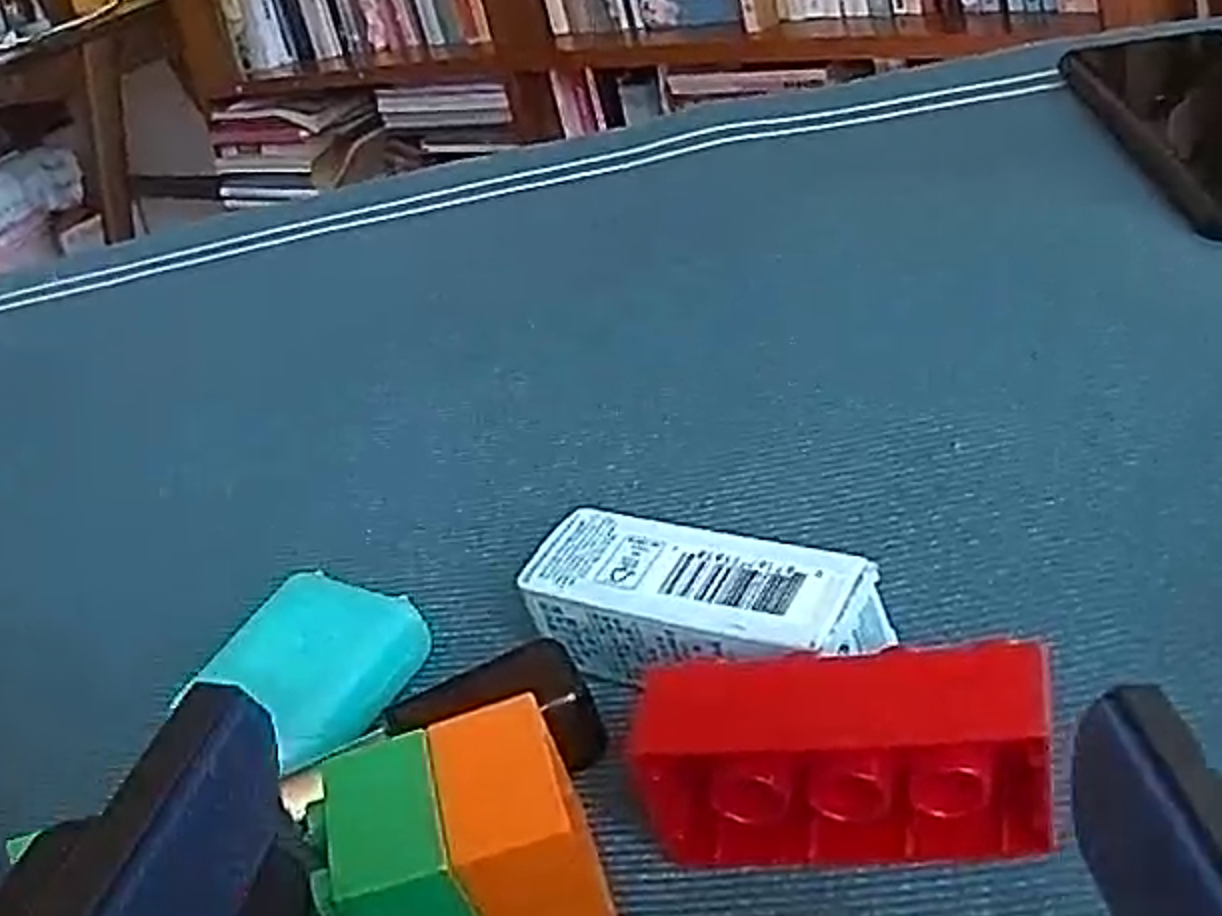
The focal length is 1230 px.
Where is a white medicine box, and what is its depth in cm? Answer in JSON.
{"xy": [707, 591], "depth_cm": 21.6}
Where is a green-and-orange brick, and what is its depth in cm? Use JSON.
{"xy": [477, 841], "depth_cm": 17.0}
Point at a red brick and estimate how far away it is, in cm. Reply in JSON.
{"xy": [857, 761], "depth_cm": 17.6}
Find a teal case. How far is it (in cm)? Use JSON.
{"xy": [317, 661], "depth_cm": 23.6}
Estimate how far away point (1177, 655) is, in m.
0.203
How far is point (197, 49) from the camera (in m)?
1.968
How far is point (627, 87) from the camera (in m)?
1.507
